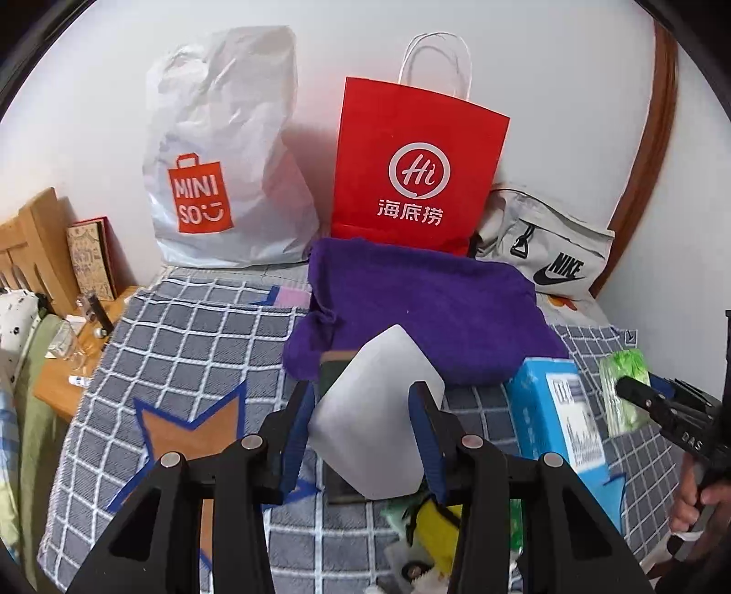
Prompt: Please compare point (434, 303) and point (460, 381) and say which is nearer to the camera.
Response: Point (460, 381).

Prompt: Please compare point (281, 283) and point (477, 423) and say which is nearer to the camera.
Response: Point (477, 423).

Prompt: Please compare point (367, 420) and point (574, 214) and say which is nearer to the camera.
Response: Point (367, 420).

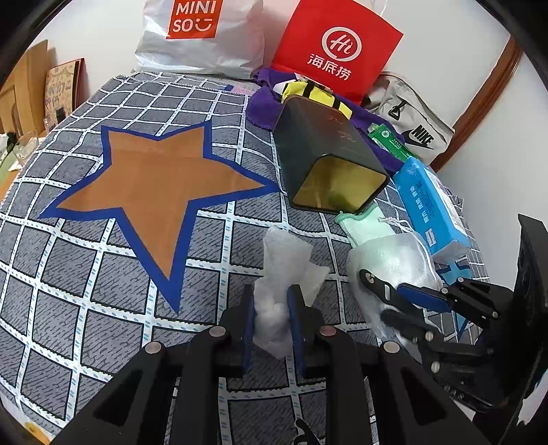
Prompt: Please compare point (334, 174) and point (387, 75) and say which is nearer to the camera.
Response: Point (334, 174).

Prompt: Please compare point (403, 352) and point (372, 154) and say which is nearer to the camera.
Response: Point (403, 352).

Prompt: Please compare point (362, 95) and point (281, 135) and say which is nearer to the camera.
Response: Point (281, 135).

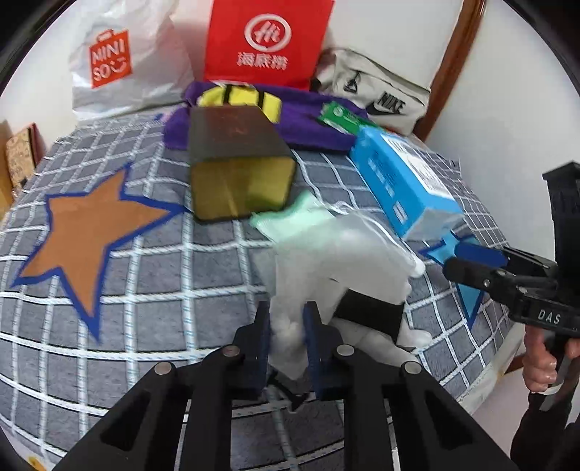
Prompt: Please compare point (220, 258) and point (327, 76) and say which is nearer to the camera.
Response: Point (220, 258).

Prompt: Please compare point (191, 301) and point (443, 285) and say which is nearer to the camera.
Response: Point (191, 301).

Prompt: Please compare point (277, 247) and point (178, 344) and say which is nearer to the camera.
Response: Point (178, 344).

